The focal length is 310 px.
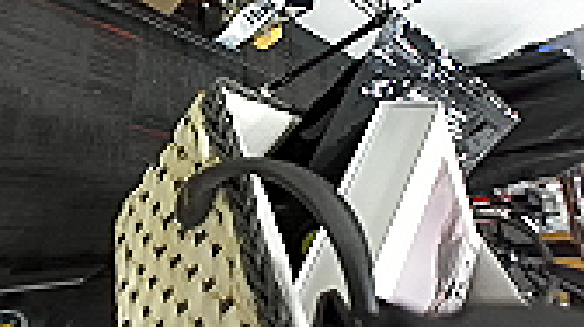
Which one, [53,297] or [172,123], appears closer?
[53,297]

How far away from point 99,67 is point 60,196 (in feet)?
1.273

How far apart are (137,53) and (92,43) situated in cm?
12.6

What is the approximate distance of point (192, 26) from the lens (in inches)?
45.74

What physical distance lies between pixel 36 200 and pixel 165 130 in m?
0.387

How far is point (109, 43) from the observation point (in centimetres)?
93.3

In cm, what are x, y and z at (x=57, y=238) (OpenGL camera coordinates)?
(-53.5, -15.4, -71.9)

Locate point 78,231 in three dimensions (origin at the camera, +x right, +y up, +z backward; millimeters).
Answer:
(-508, -143, -751)

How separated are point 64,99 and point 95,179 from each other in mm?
224

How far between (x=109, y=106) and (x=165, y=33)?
36.5cm

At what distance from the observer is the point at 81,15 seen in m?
0.898

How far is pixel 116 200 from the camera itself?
2.728 ft

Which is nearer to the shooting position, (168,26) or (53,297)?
(53,297)

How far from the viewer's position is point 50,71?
80.3cm

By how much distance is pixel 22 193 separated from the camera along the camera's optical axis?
2.288 feet

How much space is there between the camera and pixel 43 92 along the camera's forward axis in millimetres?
779

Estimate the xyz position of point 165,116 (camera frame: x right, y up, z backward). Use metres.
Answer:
(-0.394, 0.179, -0.998)

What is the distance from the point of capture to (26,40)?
784mm

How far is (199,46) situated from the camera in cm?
117.0

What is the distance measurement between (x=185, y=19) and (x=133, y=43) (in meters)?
0.250
